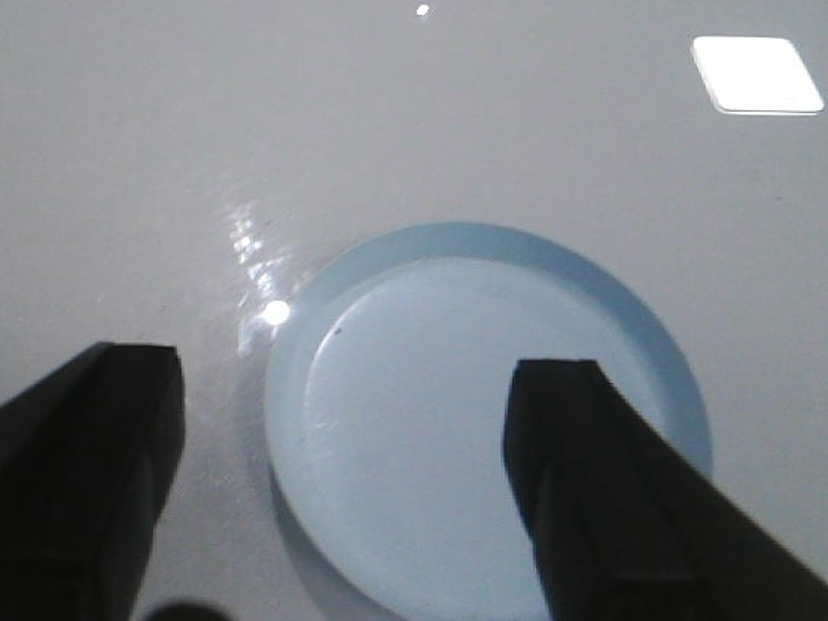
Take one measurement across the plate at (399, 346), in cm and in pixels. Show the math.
Real size ≈ 18.2 cm
Opposite edges: (321, 553), (614, 279)
Apparent size = √((614 - 321)² + (553 - 279)²) = 401 px
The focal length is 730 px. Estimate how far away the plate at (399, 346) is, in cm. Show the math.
Depth = focal length · real size / apparent size = 730 · 18.2 / 401 = 33.1 cm
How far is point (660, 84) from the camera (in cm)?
45.3
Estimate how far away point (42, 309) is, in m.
0.35
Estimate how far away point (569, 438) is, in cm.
9.2
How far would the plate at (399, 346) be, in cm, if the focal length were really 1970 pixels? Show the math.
Depth = focal length · real size / apparent size = 1970 · 18.2 / 401 = 89.4 cm
